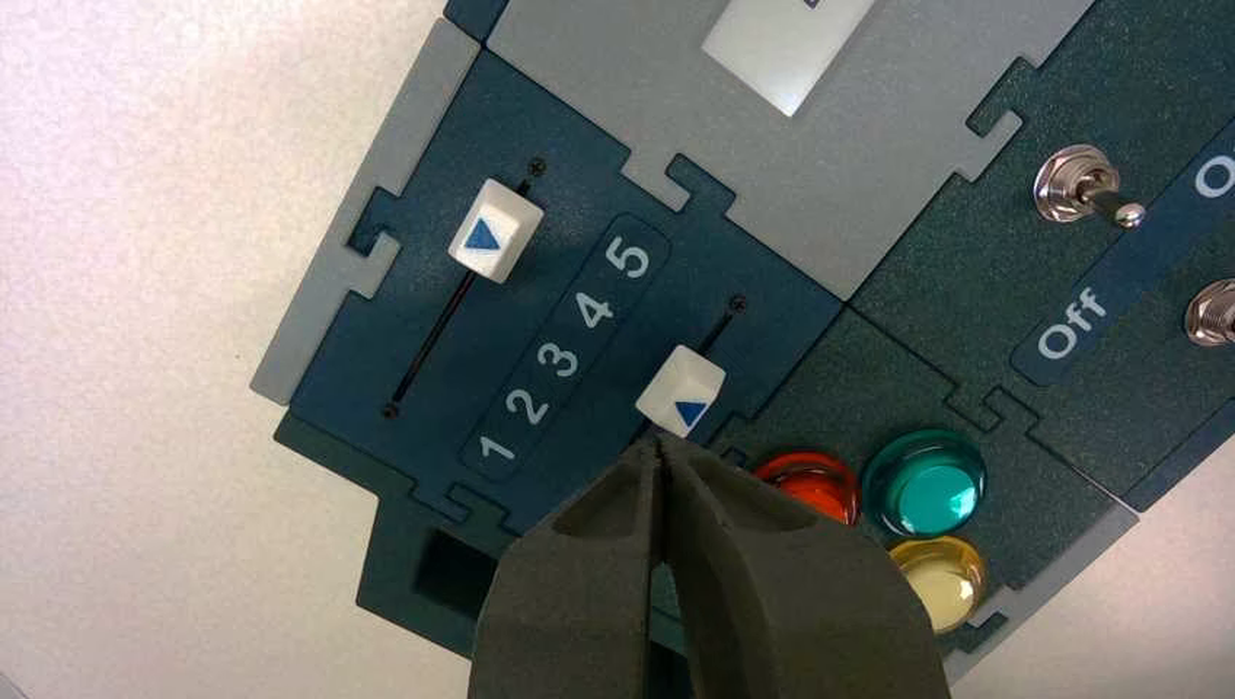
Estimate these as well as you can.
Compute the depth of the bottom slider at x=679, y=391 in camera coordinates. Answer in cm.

14.2

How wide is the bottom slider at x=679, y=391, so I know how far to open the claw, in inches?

0.6

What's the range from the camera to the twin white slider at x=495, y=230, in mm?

128

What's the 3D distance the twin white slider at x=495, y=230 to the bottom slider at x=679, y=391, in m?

0.053

